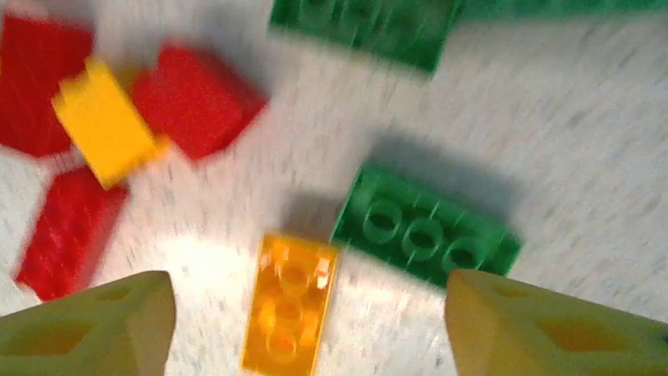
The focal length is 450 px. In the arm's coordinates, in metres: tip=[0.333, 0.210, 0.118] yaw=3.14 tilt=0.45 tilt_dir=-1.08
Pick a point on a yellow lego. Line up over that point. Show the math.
Yellow lego: pixel (297, 268)
Where the gripper would land: (356, 201)
Error right in the image ≈ -0.023 m
Error up in the image ≈ -0.028 m
Image right, in the arm's axes = (cos(yaw), sin(yaw)) = (cos(3.14), sin(3.14)) = (-1.000, 0.002)
Image up, in the arm's axes = (-sin(yaw), cos(yaw)) = (-0.002, -1.000)
Move = error right · image right + error up · image up = -0.023 · (-1.000, 0.002) + (-0.028) · (-0.002, -1.000) = (0.023, 0.028) m
New position = tip + move = (0.333, 0.210) + (0.023, 0.028) = (0.356, 0.238) m
Distance to move = √(0.023² + 0.028²) = 0.036 m
Lined up before moving (within 0.02 m)? 0.036 ≥ 0.02, so no
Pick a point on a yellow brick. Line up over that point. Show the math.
Yellow brick: pixel (93, 110)
Where the gripper would land: (356, 201)
Error right in the image ≈ -0.103 m
Error up in the image ≈ 0.037 m
Image right, in the arm's axes = (cos(yaw), sin(yaw)) = (cos(3.14), sin(3.14)) = (-1.000, 0.002)
Image up, in the arm's axes = (-sin(yaw), cos(yaw)) = (-0.002, -1.000)
Move = error right · image right + error up · image up = -0.103 · (-1.000, 0.002) + 0.037 · (-0.002, -1.000) = (0.103, -0.037) m
New position = tip + move = (0.333, 0.210) + (0.103, -0.037) = (0.436, 0.173) m
Distance to move = √(0.103² + (-0.037)²) = 0.109 m
Lined up before moving (within 0.02 m)? 0.109 ≥ 0.02, so no
